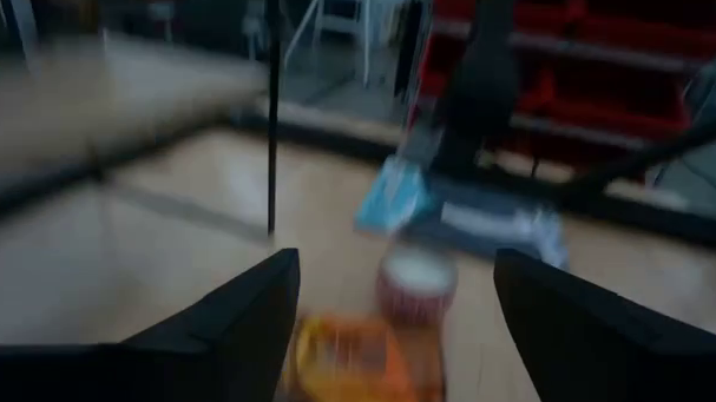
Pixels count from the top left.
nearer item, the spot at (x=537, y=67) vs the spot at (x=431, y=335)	the spot at (x=431, y=335)
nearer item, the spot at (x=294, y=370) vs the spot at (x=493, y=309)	the spot at (x=294, y=370)
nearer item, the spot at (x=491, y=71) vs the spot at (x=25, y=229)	the spot at (x=25, y=229)
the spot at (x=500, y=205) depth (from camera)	18.5 inches
